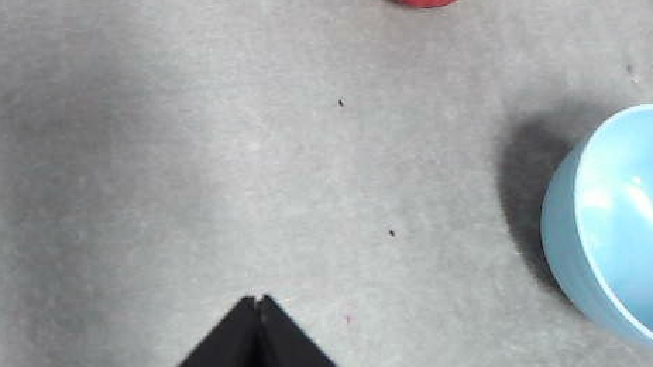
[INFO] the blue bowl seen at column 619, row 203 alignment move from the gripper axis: 20.1 centimetres right, then 6.3 centimetres down.
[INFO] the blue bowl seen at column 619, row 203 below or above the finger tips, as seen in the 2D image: Above.
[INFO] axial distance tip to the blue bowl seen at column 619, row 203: 22.7 centimetres.
